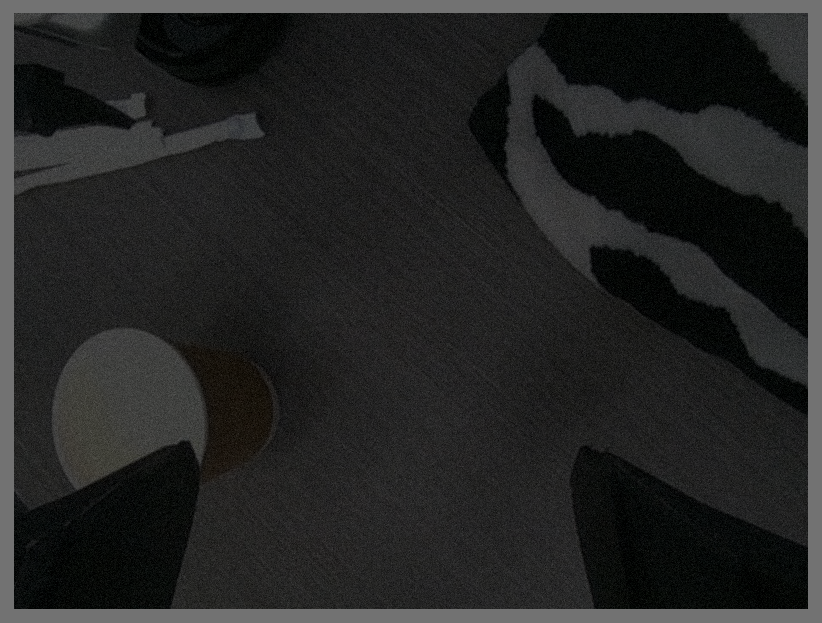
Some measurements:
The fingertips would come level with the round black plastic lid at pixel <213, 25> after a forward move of 30.6cm.
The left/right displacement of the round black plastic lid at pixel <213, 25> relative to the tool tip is 10.0cm to the left.
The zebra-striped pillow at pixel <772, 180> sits 16.8cm from the gripper's fingertips.
